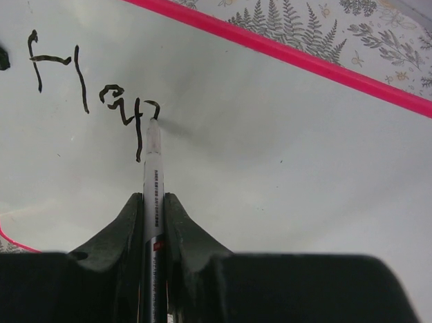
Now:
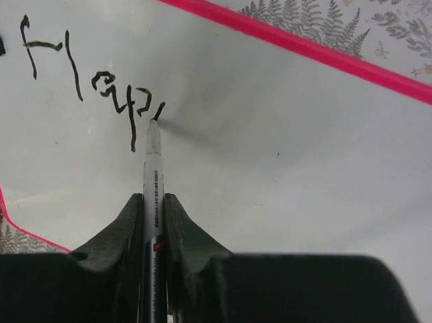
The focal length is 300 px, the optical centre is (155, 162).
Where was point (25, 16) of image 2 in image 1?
[33, 31]
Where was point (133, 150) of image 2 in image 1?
[137, 161]
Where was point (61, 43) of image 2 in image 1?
[70, 58]
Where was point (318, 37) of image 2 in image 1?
[300, 46]
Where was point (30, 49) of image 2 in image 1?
[37, 63]
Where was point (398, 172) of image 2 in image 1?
[392, 175]
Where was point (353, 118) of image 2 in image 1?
[353, 127]
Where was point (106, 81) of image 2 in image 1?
[115, 94]
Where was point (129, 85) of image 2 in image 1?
[138, 98]
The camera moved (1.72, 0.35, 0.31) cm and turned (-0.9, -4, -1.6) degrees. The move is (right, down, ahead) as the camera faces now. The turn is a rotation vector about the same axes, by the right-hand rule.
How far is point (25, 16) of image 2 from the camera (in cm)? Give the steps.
In image 1: (33, 31)
Lens distortion: small
Without the rotation = (33, 31) rotated by (0.9, 4, 1.6) degrees = (60, 26)
Disparity in x = 60 - 25 = 35 px
Pixels from centre = 60 - 155 = -95 px
Depth = (focal length * move right - pixels from centre * move ahead) / disparity = (300 * 1.72 - (-95) * 0.31) / 35 = (516 - (-29.45)) / 35 = 545.45 / 35 = 15.6 cm
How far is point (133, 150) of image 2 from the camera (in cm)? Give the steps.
In image 1: (137, 161)
Lens distortion: small
Without the rotation = (137, 161) rotated by (0.9, 4, 1.6) degrees = (158, 156)
Disparity in x = 158 - 133 = 25 px
Pixels from centre = 158 - 155 = 3 px
Depth = (focal length * move right - pixels from centre * move ahead) / disparity = (300 * 1.72 - 3 * 0.31) / 25 = (516 - 0.93) / 25 = 515.07 / 25 = 20.6 cm
